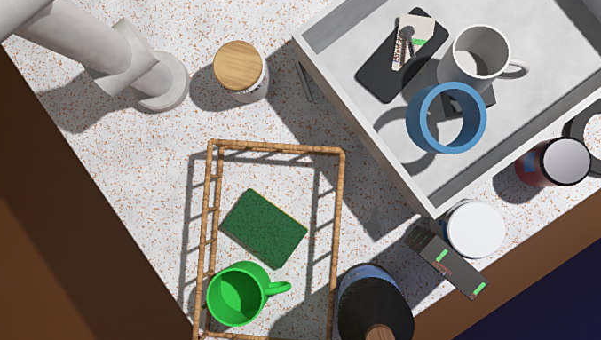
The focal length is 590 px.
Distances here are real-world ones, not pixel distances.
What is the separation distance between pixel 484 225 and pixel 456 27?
0.326 m

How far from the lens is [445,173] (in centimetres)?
91.6

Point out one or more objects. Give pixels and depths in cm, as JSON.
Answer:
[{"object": "bolt", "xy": [408, 35], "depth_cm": 89.6}, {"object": "jar", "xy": [470, 228], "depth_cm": 77.6}, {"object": "can", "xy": [555, 162], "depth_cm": 79.0}]

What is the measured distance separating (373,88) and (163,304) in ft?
3.903

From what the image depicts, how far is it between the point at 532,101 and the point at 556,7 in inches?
5.79

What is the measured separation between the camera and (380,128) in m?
0.925

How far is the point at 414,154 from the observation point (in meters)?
0.920

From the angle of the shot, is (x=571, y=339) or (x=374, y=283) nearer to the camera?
(x=374, y=283)

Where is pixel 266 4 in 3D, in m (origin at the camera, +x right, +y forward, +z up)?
(-0.054, 0.947, 0.263)

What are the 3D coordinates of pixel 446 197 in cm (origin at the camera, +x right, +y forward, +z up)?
(19.0, 78.0, -3.6)

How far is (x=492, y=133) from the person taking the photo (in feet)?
2.997

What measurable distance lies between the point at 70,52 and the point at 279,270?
475mm

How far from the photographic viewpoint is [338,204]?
835 mm

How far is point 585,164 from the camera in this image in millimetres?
787

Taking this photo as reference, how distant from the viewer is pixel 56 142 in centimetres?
187.1

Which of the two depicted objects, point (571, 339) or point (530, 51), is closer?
point (530, 51)

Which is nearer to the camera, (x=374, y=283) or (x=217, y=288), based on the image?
(x=374, y=283)

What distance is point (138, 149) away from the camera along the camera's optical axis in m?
0.953
